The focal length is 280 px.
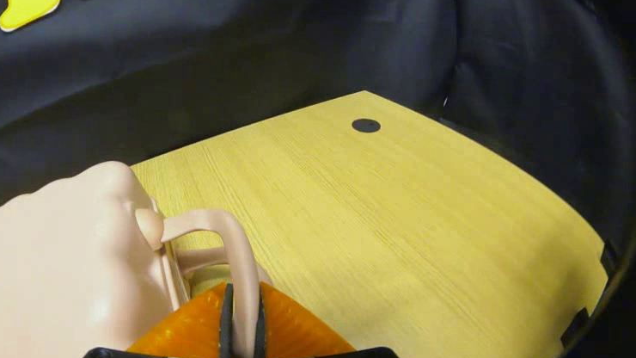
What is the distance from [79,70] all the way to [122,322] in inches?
15.57

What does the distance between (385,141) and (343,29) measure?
0.907ft

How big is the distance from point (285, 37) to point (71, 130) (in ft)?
1.328

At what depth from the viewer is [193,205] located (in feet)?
1.049

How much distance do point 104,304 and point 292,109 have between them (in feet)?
1.639

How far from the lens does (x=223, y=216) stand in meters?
0.139

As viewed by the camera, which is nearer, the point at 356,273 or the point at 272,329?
the point at 272,329

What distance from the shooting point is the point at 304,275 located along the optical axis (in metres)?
0.246

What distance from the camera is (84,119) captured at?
0.953 feet

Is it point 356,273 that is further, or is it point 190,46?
point 190,46

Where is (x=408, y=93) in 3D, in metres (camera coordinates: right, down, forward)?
(0.256, -0.252, 0.676)

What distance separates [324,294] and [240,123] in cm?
36.8

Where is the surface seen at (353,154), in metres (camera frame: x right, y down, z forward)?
(0.055, -0.041, 0.407)

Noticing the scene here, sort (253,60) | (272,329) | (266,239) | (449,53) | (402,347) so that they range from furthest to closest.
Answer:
(449,53), (253,60), (266,239), (402,347), (272,329)

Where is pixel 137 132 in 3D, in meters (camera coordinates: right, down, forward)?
(-0.285, -0.087, 0.361)

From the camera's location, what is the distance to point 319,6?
417 millimetres

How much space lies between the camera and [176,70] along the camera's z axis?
34.2 centimetres

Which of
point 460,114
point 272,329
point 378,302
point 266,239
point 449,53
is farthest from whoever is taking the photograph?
point 460,114

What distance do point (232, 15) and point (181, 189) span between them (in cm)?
32.0

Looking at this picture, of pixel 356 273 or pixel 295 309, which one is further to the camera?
pixel 356 273

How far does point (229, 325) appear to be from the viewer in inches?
3.53

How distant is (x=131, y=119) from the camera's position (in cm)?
34.1

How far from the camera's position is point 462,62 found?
0.614 meters
